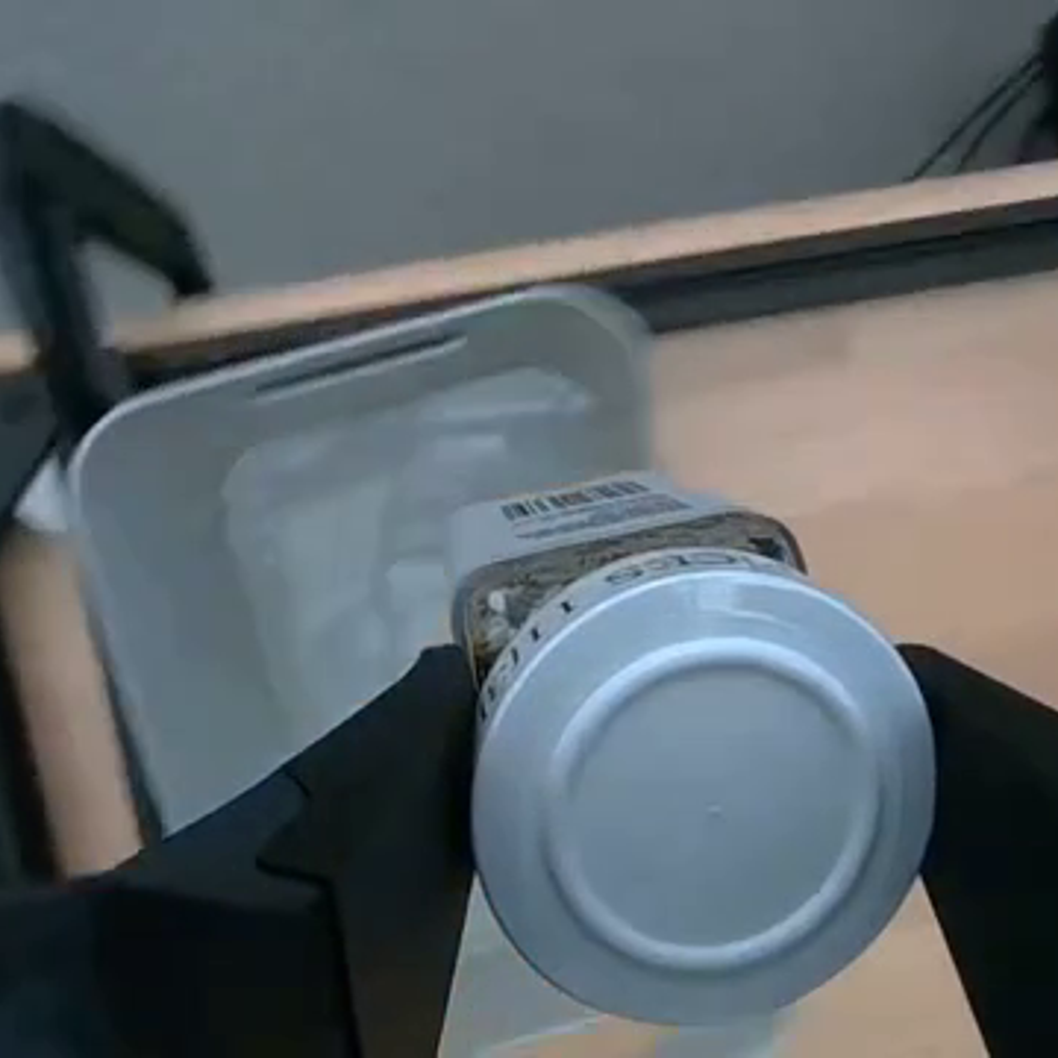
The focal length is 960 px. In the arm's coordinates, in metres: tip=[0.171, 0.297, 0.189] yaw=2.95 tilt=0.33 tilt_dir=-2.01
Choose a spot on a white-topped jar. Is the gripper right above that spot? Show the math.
White-topped jar: pixel (695, 780)
Going straight down, the gripper lands at: (680, 704)
Offset right in the image ≈ -0.004 m
Offset up in the image ≈ -0.002 m
Image right, in the arm's axes = (cos(yaw), sin(yaw)) = (cos(2.95), sin(2.95)) = (-0.982, 0.190)
Image up, in the arm's axes = (-sin(yaw), cos(yaw)) = (-0.190, -0.982)
Move = offset right × image right + offset up × image up = -0.004 × (-0.982, 0.190) + (-0.002) × (-0.190, -0.982) = (0.004, 0.001) m
New position = tip + move = (0.171, 0.297) + (0.004, 0.001) = (0.175, 0.298) m
Distance to move = √(0.004² + 0.001²) = 0.004 m
Lined up (within 0.02 m)? 0.004 < 0.02, so yes
